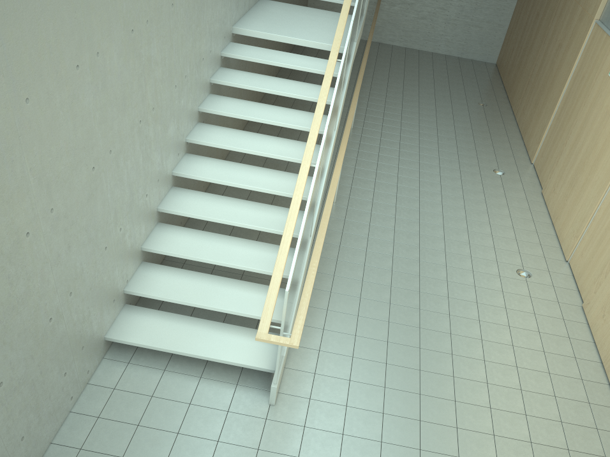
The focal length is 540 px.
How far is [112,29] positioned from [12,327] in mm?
2237

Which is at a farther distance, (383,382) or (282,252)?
(383,382)

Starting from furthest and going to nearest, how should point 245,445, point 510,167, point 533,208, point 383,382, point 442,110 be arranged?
1. point 442,110
2. point 510,167
3. point 533,208
4. point 383,382
5. point 245,445

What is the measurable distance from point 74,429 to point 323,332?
2.45 m

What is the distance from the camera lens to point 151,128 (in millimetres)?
5269

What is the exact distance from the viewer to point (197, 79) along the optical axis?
6523mm

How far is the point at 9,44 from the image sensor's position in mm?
3124

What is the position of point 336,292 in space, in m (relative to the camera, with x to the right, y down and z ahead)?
(0.34, 0.67, 5.89)

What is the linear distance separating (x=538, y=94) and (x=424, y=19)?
5065mm

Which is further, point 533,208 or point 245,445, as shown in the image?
point 533,208

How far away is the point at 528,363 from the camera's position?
17.3 feet

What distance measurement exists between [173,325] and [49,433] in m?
1.45

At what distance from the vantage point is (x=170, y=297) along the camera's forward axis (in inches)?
194

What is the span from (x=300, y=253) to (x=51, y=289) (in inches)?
74.5

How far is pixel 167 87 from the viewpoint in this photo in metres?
5.58

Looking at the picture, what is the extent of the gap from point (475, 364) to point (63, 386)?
3706mm

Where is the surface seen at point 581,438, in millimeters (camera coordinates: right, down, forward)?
(2433, 1787, 4467)

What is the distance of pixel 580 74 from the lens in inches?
342

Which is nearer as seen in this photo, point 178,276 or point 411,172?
point 178,276

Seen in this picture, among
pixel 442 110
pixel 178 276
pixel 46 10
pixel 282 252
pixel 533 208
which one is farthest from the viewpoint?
pixel 442 110

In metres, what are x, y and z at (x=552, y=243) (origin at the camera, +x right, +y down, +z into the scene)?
(3.27, 0.22, 7.46)

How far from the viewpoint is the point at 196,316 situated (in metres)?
5.25

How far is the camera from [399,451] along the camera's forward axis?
409 centimetres
